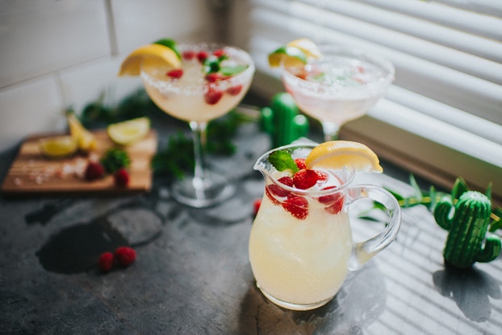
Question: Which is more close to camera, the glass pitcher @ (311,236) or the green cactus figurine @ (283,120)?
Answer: the glass pitcher

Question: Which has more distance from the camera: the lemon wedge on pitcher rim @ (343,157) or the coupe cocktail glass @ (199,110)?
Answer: the coupe cocktail glass

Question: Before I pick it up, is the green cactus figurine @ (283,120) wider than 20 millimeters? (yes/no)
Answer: yes

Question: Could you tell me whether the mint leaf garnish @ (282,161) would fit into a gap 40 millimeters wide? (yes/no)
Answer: yes

